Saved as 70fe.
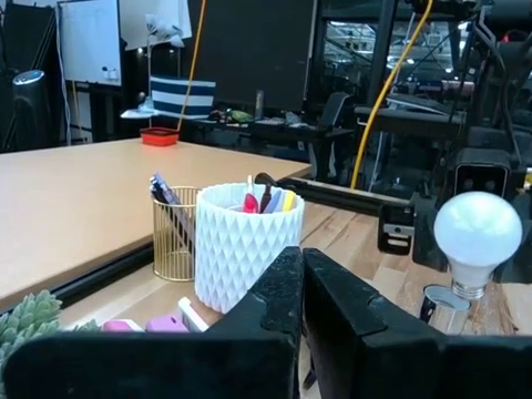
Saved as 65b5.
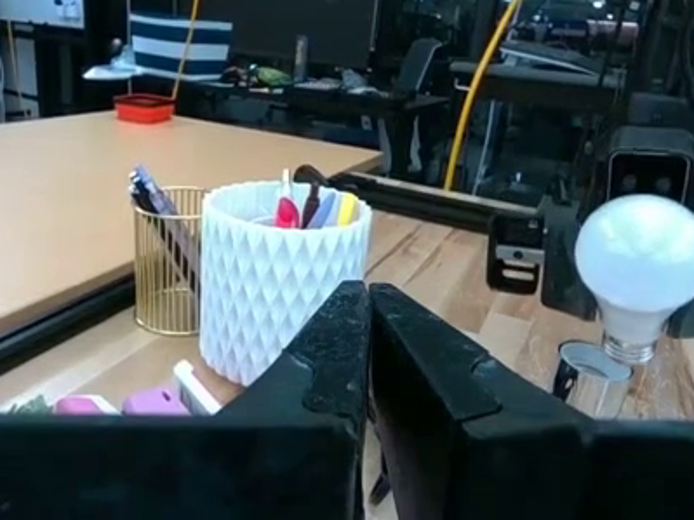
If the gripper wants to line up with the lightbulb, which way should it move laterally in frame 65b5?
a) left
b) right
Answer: b)
